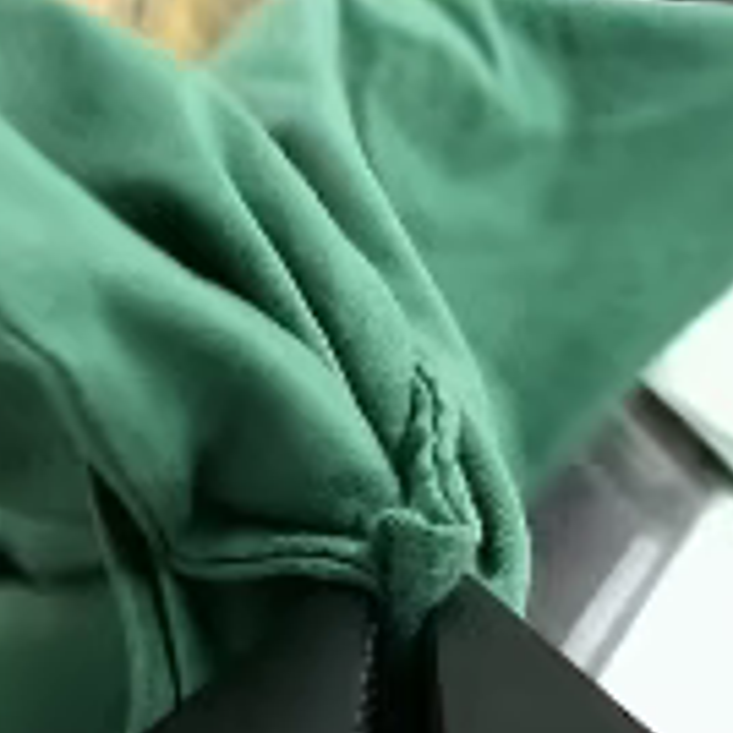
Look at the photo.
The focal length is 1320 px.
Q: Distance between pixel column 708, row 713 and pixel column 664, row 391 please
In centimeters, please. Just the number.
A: 24.9
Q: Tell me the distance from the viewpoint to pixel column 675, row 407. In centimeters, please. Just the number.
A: 100.4
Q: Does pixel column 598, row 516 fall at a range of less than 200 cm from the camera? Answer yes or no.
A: yes
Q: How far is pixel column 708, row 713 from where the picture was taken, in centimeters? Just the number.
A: 87.3
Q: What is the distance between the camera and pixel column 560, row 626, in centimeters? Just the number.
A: 83.7
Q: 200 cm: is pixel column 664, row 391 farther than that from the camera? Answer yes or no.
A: no
